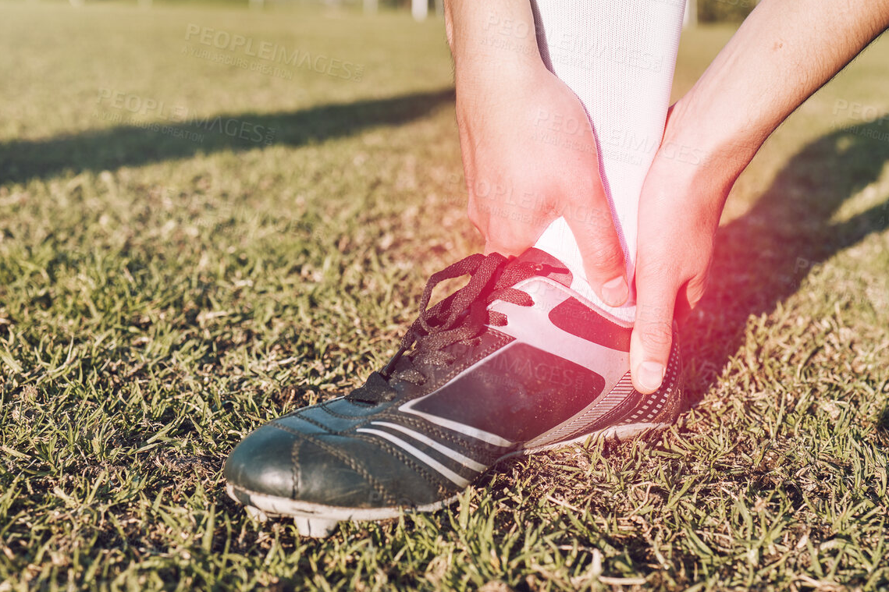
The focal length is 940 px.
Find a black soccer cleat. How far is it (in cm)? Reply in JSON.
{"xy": [453, 399], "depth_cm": 53.6}
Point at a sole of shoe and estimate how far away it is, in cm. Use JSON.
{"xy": [336, 514], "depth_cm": 49.5}
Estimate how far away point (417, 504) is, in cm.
51.3
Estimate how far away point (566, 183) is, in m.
0.518
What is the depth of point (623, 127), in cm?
57.7
